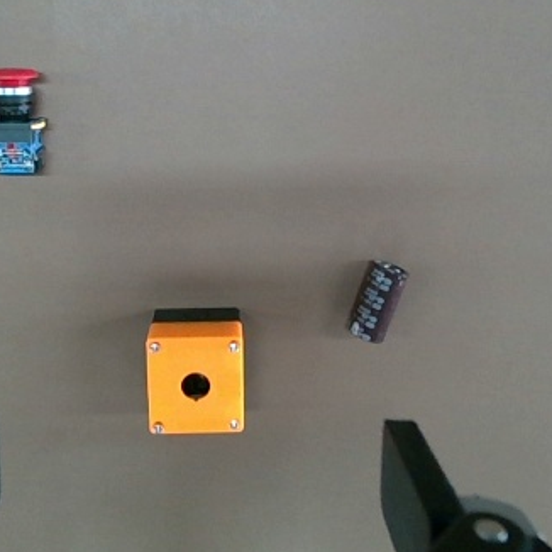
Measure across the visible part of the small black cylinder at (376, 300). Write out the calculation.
Physical size ≈ 6.6 cm
Opposite edges: (362, 339), (390, 263)
Size in the image = √((390 - 362)² + (339 - 263)²) = 81 px
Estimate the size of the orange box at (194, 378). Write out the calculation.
Physical size ≈ 9.5 cm
Opposite edges: (194, 309), (194, 432)
Size in the image = 432 - 309 = 123 px
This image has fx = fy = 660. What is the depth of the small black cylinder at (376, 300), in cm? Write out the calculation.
Depth = focal length · physical size / size in the image = 660 · 6.6 / 81 = 53.8 cm
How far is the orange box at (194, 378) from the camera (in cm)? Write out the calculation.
Depth = focal length · physical size / size in the image = 660 · 9.5 / 123 = 51.0 cm
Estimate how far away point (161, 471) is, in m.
0.577
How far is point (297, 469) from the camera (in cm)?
58.2
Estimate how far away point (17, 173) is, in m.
0.491
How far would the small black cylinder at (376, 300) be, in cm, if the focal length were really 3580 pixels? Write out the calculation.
Depth = focal length · physical size / size in the image = 3580 · 6.6 / 81 = 291.7 cm
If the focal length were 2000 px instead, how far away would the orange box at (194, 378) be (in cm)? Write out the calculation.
Depth = focal length · physical size / size in the image = 2000 · 9.5 / 123 = 154.5 cm
